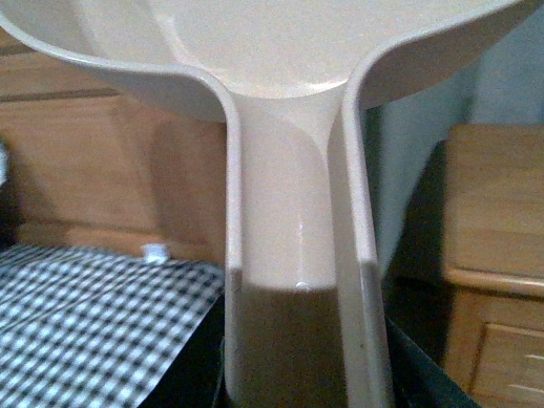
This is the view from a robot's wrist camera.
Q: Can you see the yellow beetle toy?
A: No.
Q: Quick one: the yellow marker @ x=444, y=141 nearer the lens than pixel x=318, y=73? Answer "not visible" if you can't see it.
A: not visible
Q: Camera distance of pixel x=148, y=42 in inches? Number only.
A: 7.5
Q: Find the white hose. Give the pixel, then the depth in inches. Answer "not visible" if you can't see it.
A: not visible
Q: what depth is the checked sheet @ x=45, y=322 at
(Unit: inches) Number only. Answer "not visible" if you can't see it.
A: 20.0
